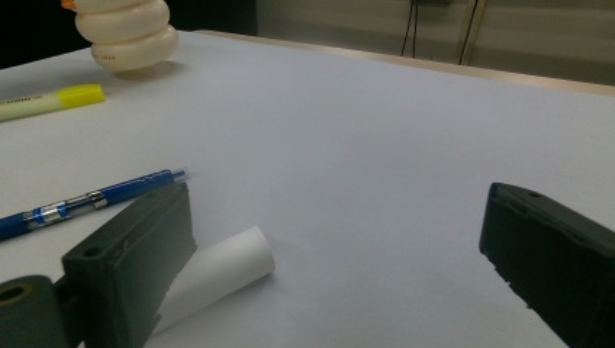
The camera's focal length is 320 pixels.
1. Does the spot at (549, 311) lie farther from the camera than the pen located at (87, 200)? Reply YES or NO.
NO.
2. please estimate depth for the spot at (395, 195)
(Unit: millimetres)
It's 208 millimetres away.
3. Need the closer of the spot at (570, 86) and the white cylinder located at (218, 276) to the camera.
The nearer one is the white cylinder located at (218, 276).
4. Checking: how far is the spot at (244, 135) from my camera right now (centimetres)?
I'd say 27.4 centimetres.
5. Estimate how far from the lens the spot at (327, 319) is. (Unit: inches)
5.6 inches or so.
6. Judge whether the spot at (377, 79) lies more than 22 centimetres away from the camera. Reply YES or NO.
YES.
